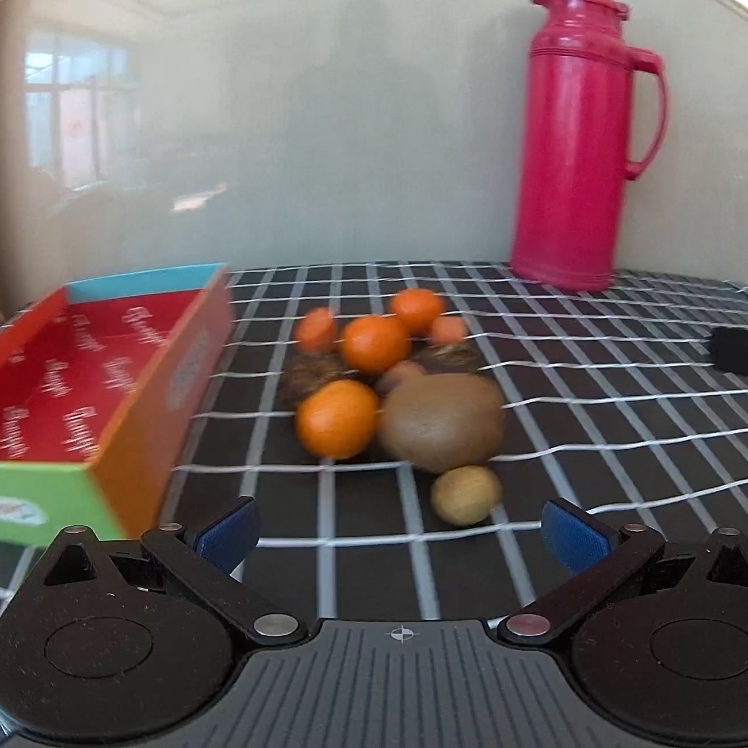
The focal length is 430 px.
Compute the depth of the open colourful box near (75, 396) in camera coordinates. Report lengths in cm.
24.7
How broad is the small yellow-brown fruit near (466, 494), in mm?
32
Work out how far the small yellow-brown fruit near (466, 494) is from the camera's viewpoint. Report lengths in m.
0.181
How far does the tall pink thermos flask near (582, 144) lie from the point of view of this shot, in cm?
37.5
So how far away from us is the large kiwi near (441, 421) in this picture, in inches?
7.5
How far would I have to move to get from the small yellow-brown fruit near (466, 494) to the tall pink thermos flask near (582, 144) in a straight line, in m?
0.404
